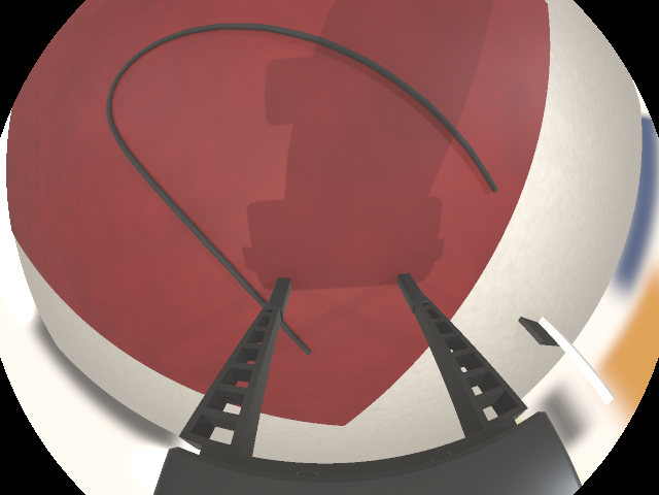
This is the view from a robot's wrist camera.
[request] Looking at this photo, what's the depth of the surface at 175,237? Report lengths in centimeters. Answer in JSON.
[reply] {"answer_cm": 13.8}
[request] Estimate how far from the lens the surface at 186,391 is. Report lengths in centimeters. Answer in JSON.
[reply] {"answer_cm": 126.6}
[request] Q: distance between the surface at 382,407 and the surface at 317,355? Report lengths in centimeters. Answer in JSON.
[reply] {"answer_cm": 170.2}
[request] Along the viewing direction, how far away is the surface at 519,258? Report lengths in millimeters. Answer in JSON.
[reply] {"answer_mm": 870}
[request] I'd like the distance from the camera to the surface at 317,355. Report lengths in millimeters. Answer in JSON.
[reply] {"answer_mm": 187}
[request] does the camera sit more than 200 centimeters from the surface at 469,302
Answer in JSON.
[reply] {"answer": false}
